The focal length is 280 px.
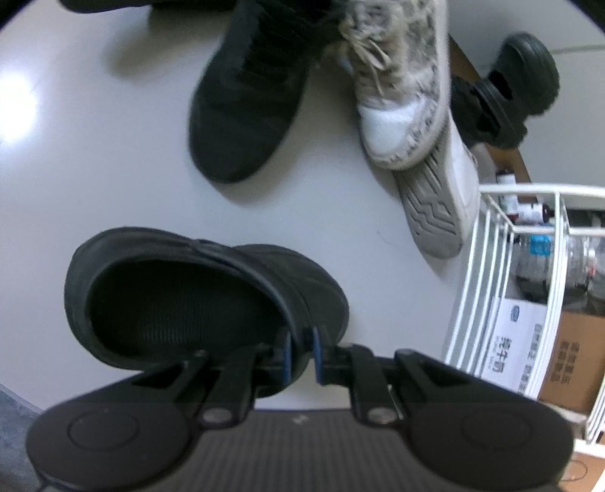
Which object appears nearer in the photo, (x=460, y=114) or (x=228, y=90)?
(x=228, y=90)

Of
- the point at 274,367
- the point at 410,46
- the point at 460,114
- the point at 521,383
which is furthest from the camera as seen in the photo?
the point at 521,383

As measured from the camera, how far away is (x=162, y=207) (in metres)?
0.241

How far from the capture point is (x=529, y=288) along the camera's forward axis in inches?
27.53

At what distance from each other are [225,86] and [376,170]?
24.2 centimetres

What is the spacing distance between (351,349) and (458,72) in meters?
0.595

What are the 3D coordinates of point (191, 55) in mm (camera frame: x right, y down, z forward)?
(-117, -231, 226)

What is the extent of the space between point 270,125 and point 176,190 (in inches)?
4.29

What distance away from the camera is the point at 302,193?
1.027ft

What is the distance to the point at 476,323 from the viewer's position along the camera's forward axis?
56.5 centimetres

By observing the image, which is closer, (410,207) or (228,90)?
(228,90)

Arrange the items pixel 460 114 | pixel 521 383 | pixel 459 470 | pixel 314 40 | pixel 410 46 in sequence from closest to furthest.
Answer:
pixel 459 470, pixel 314 40, pixel 410 46, pixel 460 114, pixel 521 383

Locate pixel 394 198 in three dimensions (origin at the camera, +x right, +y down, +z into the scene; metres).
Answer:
(0.143, -0.099, 0.388)

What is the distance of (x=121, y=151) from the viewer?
0.212m

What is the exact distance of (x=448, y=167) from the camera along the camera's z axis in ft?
1.040

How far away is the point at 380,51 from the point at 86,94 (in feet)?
0.986

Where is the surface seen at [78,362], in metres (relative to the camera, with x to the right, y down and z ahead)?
(-0.221, 0.097, 0.206)

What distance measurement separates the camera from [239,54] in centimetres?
17.4

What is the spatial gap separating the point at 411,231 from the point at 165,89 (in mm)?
386

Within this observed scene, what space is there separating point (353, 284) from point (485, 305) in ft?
1.486

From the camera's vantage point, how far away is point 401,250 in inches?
15.94

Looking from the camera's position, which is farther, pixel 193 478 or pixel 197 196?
pixel 197 196

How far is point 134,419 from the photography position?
0.052m
